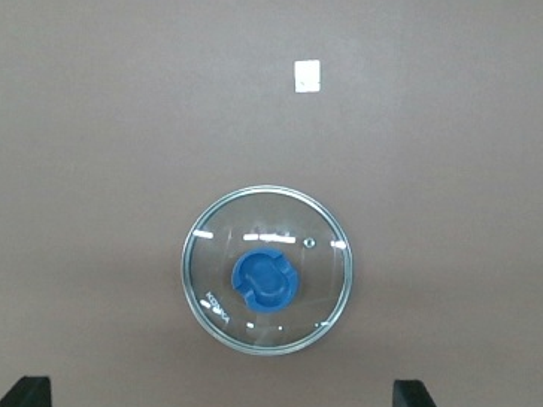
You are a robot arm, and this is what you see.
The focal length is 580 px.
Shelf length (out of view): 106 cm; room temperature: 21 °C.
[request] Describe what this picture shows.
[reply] A round see-through lid with a blue knob lies on a plain grey-brown surface near a small white rectangle, with two dark gripper tips at the bottom corners.
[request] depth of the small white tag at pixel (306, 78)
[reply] about 0.568 m
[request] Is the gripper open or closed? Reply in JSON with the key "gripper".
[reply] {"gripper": "open"}
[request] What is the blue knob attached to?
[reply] The middle of the round clear lid
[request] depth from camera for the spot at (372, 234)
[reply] about 0.580 m
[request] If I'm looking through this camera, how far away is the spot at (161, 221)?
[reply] about 0.583 m
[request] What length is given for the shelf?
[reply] The shelf's length is given as 106 cm.
